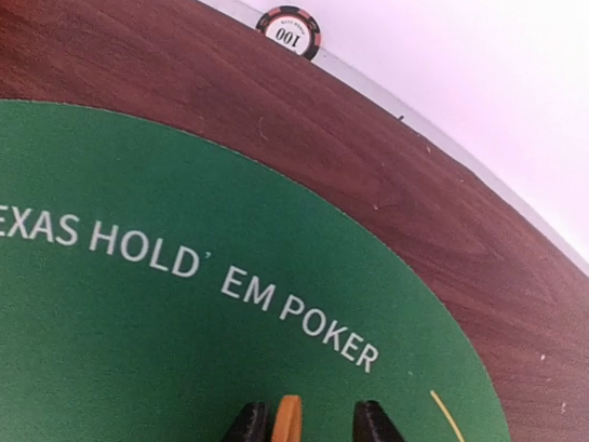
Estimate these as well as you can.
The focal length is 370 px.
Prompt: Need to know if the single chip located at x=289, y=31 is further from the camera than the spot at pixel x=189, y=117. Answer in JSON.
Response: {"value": true}

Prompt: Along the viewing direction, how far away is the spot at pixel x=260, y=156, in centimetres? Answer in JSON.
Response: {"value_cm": 15}

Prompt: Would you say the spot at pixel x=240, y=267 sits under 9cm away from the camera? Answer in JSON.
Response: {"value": false}

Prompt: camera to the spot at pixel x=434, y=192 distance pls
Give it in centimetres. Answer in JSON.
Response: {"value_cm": 20}

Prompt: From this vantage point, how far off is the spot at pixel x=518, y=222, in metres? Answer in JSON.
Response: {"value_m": 0.24}

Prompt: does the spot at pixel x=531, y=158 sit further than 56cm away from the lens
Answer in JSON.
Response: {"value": false}

